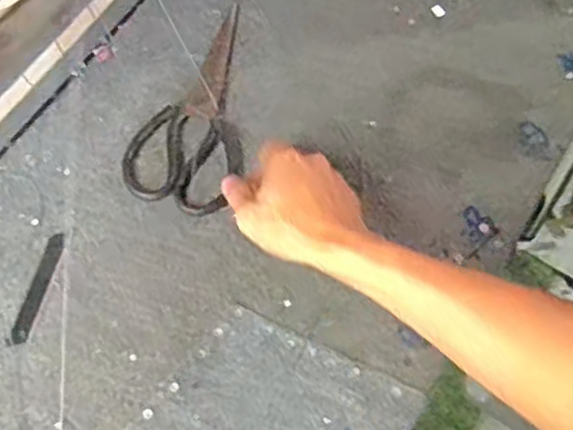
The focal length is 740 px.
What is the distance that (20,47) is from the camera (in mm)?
632

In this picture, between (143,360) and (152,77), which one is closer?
(143,360)

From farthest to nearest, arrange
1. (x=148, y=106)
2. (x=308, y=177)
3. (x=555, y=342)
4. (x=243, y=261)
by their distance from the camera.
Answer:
(x=148, y=106) → (x=243, y=261) → (x=308, y=177) → (x=555, y=342)

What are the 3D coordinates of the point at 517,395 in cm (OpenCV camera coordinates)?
(13.1, 10.2, 43.4)

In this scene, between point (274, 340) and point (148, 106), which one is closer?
point (274, 340)

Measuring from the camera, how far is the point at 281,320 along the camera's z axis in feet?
1.962

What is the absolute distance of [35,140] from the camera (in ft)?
2.203

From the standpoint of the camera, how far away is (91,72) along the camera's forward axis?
2.307ft

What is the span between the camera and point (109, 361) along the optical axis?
58.5 centimetres

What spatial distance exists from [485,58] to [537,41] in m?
0.054

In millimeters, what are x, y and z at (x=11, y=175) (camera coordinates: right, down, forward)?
(-249, -36, 658)

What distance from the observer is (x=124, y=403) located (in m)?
0.570

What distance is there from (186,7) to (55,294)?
313 millimetres

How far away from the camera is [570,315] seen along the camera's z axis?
16.69 inches

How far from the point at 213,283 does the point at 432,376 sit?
187 mm

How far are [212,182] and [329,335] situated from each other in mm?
168

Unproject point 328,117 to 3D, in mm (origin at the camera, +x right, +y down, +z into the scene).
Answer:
(38, -90, 682)

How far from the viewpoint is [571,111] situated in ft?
2.288

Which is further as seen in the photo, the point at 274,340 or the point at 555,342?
the point at 274,340

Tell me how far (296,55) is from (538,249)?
49.05 inches

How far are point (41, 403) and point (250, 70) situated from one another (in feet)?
1.147

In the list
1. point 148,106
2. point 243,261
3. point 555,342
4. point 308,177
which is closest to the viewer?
point 555,342

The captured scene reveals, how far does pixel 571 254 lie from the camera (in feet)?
5.846
